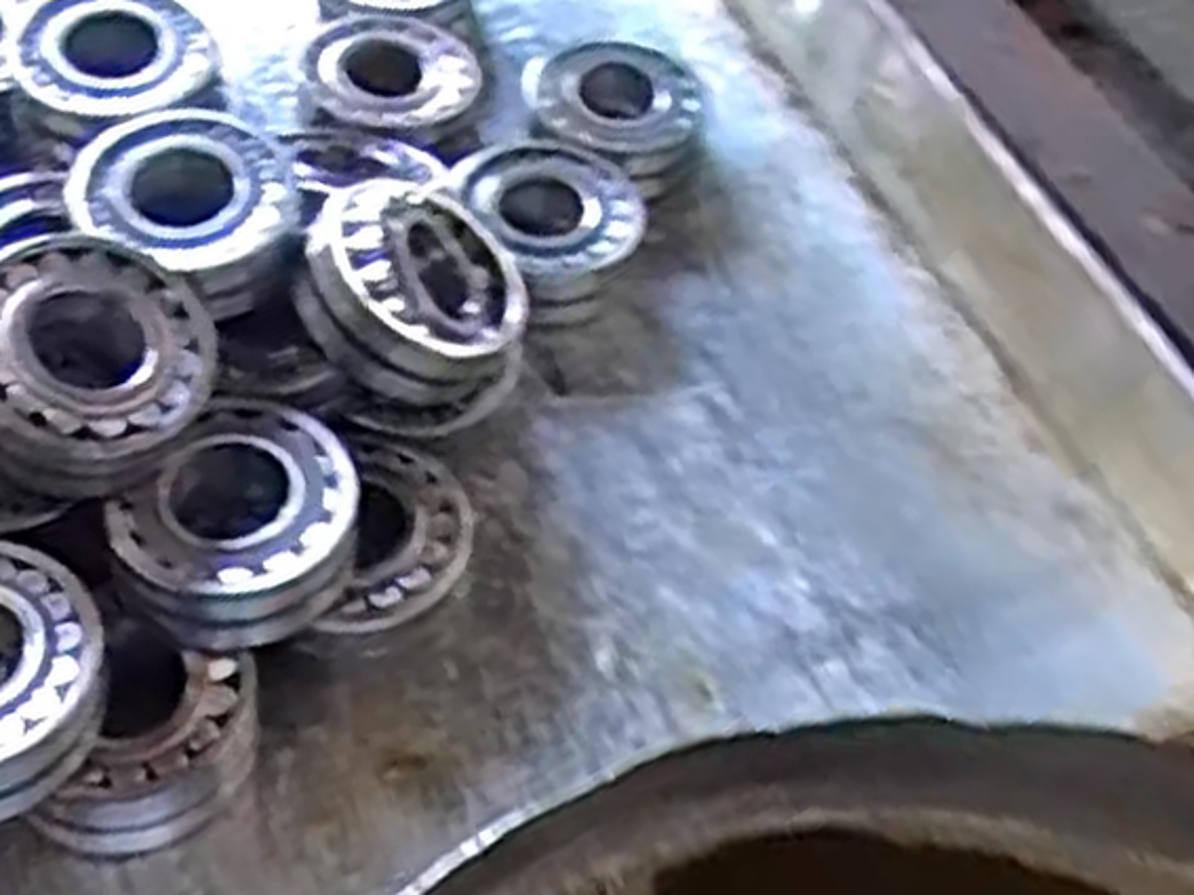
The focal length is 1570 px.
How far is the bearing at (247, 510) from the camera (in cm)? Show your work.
Edge pixels: (103, 521), (358, 521)
Real span ≈ 11.5 cm
Span in pixels = 358 - 103 = 255 px
Depth = focal length · real span / span in pixels = 1570 · 11.5 / 255 = 70.8 cm
